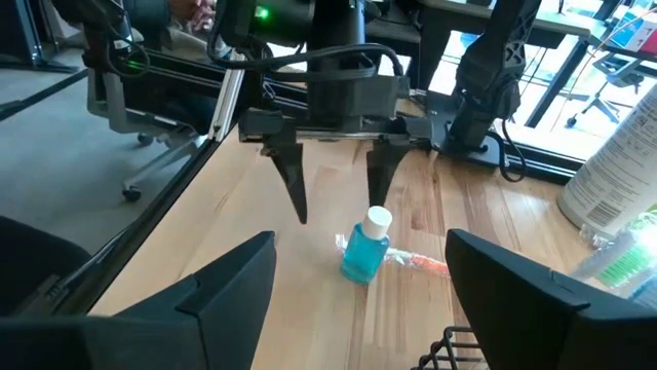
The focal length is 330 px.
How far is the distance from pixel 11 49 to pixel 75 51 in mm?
339

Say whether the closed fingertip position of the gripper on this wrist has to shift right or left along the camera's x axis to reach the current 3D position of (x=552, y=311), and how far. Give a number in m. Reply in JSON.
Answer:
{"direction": "right", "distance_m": 0.030}

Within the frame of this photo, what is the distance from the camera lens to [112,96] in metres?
1.020

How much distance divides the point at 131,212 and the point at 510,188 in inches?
54.71

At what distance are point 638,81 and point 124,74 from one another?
343.3 cm

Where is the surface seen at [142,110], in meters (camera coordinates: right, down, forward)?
(-0.640, -0.245, 1.093)

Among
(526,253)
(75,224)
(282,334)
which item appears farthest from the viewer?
(75,224)

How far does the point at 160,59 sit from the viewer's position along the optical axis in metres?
0.563

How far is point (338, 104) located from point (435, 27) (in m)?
0.643

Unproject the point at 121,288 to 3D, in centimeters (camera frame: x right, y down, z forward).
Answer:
(-18.6, 9.1, 28.7)

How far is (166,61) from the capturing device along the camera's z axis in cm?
56.4

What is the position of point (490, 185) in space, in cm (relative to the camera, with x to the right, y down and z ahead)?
(23.4, 0.2, 49.9)

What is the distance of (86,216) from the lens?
1.291 metres

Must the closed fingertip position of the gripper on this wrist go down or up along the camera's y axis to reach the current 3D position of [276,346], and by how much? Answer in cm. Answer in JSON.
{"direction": "down", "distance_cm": 11.6}

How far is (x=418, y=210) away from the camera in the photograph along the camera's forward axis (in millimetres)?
432

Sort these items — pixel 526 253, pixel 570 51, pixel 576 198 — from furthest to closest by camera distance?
pixel 570 51 > pixel 576 198 > pixel 526 253

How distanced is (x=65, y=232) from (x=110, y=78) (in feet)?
2.079

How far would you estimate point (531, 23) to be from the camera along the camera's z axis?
42.6 centimetres

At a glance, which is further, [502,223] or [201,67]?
[201,67]

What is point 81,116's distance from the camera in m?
1.743

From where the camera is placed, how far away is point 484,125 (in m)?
0.510

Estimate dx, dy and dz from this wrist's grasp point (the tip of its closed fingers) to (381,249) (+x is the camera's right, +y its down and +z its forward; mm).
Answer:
(31, 40, 191)

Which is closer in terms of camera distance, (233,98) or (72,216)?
(233,98)

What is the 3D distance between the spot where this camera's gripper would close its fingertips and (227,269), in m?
0.048

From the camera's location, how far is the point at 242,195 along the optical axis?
395 millimetres

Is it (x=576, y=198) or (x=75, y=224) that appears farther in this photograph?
(x=75, y=224)

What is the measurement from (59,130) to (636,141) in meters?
2.146
